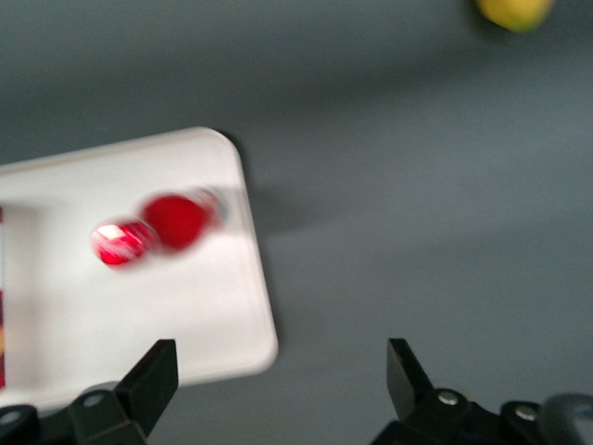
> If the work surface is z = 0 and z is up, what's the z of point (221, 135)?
0.0 centimetres.
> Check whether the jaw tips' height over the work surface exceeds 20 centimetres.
Yes.
